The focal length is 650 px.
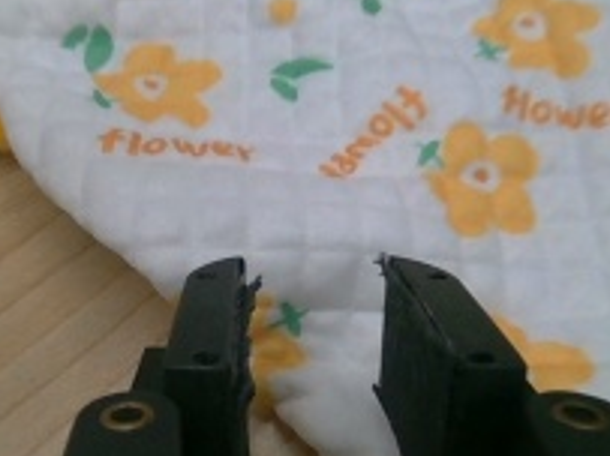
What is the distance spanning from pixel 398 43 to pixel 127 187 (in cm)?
7.6

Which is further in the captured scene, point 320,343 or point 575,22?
point 575,22

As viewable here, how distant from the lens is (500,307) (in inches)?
5.26

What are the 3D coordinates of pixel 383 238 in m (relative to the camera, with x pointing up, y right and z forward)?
(-0.002, 0.014, 0.125)

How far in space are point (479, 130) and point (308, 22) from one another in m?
0.05

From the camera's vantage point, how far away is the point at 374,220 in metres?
0.13

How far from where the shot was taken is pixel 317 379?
0.332 ft

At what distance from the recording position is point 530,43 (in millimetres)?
166

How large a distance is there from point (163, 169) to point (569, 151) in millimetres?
89

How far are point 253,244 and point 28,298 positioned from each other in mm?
55

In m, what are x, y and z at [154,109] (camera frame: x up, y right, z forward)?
(0.026, -0.034, 0.146)

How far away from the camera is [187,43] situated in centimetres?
16.0

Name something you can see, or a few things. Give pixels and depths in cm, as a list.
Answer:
- white quilted flower-print dress (452, 127): 15.1 cm

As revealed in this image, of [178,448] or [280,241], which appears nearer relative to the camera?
[178,448]

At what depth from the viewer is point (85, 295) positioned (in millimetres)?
135

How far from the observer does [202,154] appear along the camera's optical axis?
5.42 inches

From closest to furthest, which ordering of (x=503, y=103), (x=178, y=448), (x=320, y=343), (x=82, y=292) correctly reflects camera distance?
1. (x=178, y=448)
2. (x=320, y=343)
3. (x=82, y=292)
4. (x=503, y=103)

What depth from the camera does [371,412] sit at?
0.321ft
